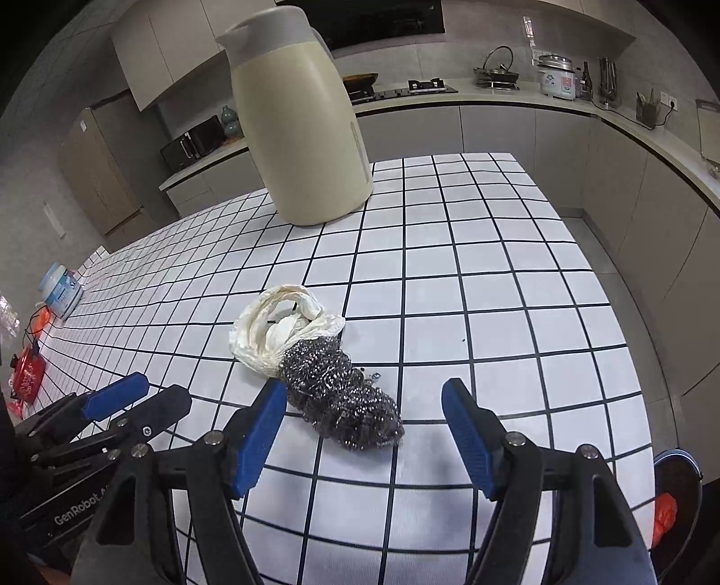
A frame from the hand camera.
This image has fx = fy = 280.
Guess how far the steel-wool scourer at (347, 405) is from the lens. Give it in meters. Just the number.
0.123
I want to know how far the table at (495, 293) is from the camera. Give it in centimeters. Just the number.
18.9
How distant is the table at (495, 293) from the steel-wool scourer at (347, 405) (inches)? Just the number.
5.4
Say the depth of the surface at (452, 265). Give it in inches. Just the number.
8.5
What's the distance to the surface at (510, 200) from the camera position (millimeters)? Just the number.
257
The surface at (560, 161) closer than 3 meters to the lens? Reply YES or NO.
YES.
